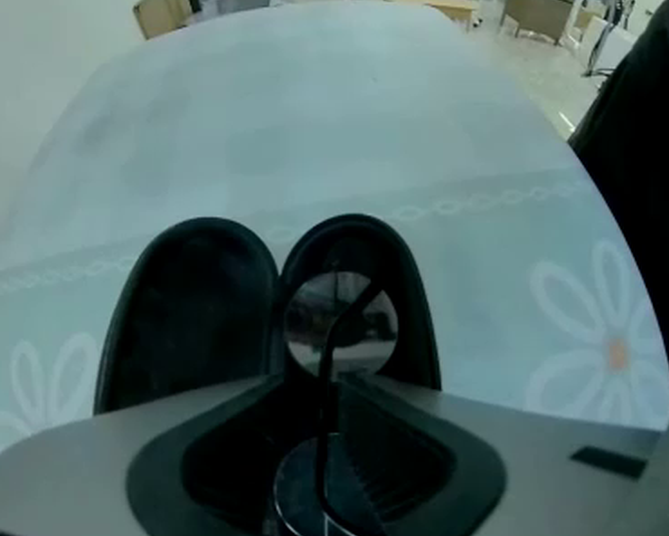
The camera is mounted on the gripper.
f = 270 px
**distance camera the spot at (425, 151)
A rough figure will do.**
19 centimetres

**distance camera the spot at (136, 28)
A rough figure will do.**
65 centimetres

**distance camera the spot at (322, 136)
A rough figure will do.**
20 centimetres

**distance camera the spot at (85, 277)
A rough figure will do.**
15 centimetres

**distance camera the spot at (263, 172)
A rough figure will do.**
18 centimetres

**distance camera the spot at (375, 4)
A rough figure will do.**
33 centimetres

